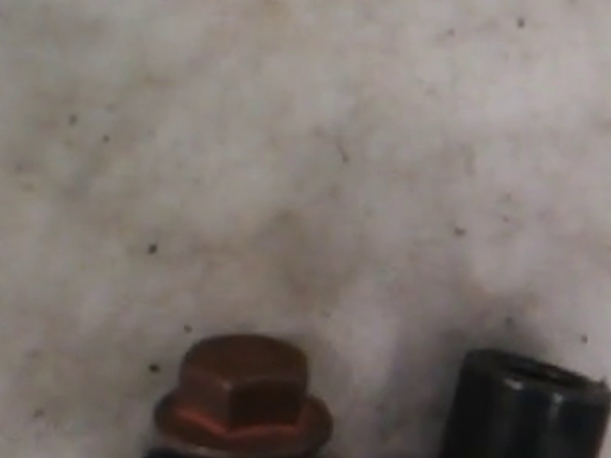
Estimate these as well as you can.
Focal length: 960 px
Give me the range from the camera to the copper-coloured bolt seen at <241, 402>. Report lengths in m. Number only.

0.105

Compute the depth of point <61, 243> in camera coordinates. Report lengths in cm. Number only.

11.1

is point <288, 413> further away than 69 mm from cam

yes

